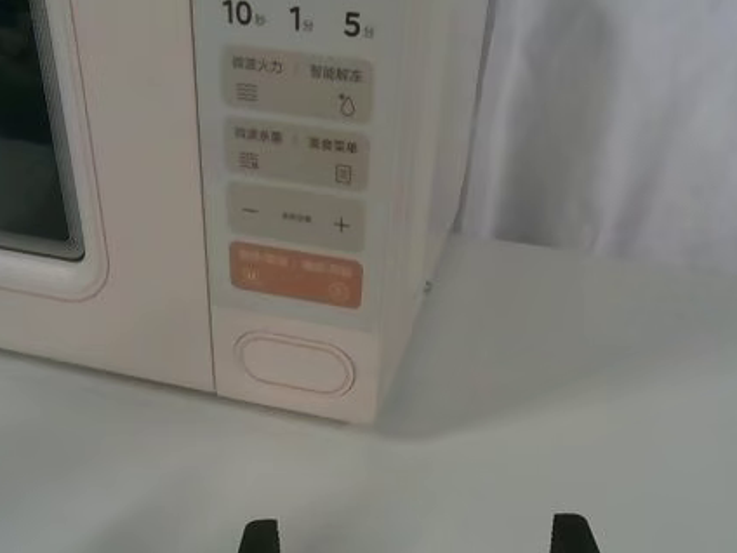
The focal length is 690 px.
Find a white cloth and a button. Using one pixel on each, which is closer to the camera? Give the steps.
White cloth: at (715, 72), depth: about 52.8 cm
Button: at (277, 359), depth: about 31.7 cm
Comparison: 31.7 < 52.8
Closer to the camera: button
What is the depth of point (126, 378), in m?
0.362
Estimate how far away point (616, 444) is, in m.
0.348
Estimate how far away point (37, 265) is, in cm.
32.5
